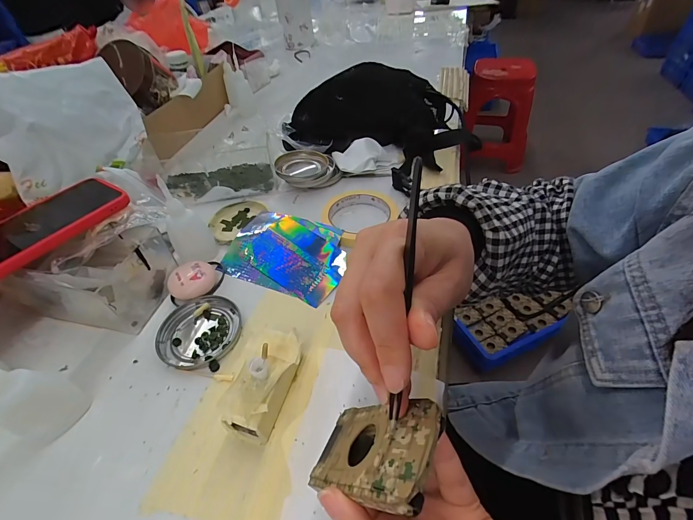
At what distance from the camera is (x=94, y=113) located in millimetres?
416

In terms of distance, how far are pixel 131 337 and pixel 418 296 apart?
312 millimetres

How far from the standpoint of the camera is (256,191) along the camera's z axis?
488 mm

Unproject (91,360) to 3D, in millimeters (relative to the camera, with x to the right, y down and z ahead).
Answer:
(-245, 97, 318)

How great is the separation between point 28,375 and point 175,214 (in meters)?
0.183

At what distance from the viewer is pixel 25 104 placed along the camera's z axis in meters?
0.358

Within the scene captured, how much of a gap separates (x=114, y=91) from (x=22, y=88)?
10.9 centimetres

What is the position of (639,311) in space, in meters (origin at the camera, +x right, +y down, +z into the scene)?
(0.184, 0.032, 0.207)

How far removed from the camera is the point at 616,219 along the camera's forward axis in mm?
266

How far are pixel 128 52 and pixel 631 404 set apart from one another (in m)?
0.728

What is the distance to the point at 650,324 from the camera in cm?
20.1

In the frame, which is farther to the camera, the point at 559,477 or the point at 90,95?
the point at 90,95

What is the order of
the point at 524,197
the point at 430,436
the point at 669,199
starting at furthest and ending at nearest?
1. the point at 524,197
2. the point at 669,199
3. the point at 430,436

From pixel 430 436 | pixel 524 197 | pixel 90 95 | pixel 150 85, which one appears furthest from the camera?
pixel 150 85

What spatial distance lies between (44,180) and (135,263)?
0.191 m

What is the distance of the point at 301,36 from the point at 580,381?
3.809 feet

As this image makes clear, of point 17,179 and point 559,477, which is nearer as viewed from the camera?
point 559,477

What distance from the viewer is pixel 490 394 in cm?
44.0

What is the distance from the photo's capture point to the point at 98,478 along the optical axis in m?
0.249

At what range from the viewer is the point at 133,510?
0.232m

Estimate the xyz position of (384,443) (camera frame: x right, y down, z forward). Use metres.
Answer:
(0.019, 0.092, 0.166)

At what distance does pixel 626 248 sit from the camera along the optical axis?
0.254m
